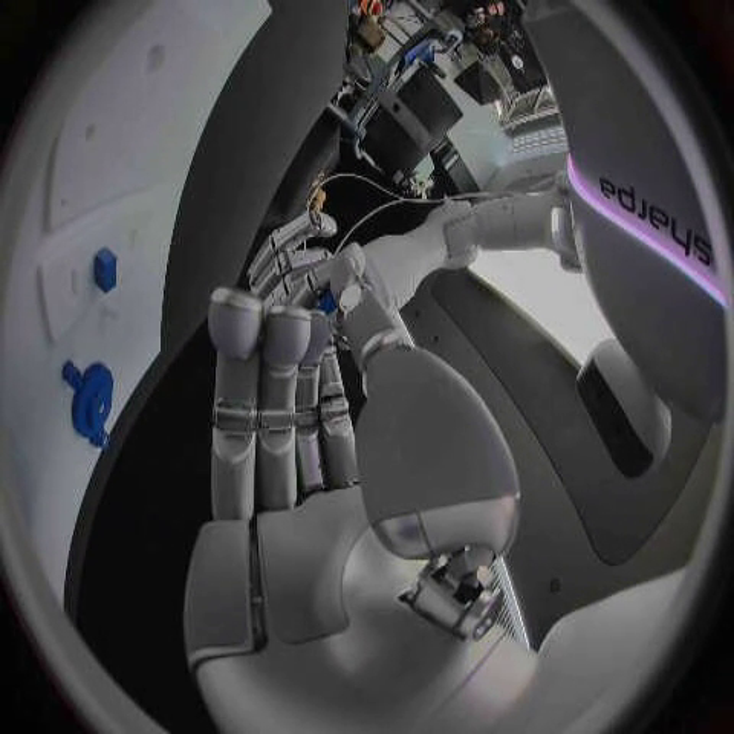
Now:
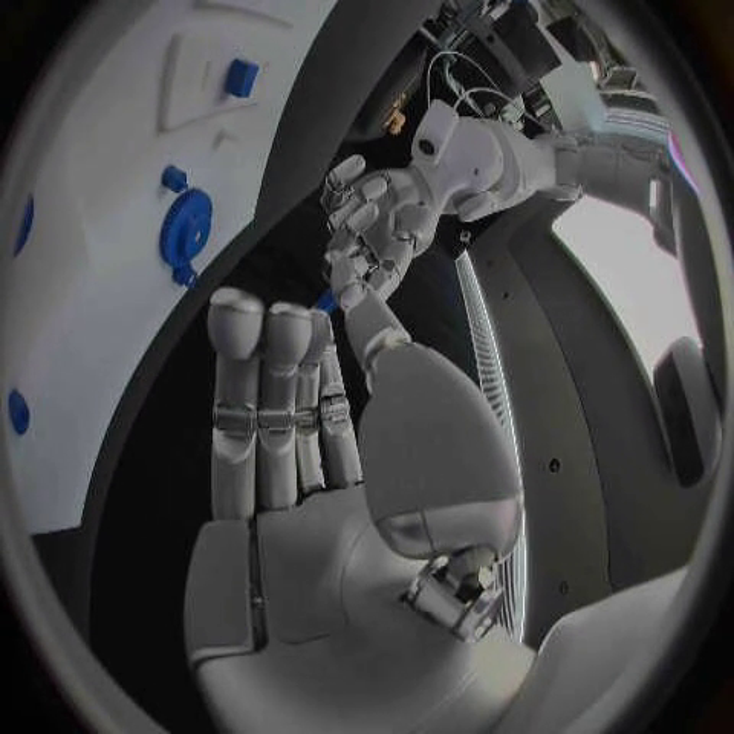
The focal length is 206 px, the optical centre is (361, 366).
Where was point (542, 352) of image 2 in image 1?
[477, 381]
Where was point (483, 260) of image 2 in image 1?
[411, 312]
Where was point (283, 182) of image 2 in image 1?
[189, 303]
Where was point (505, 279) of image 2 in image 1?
[432, 323]
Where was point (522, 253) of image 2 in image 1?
[444, 295]
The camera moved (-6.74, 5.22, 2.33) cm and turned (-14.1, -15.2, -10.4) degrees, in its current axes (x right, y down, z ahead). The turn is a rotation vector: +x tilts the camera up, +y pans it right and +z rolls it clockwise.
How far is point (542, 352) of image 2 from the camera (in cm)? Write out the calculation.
Match in image 1: (477, 381)
Lens distortion: too large to triangulate
Estimated depth ≈ 130.3 cm
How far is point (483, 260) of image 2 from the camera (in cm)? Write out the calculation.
Match in image 1: (411, 312)
Lens distortion: too large to triangulate
Estimated depth ≈ 219.8 cm
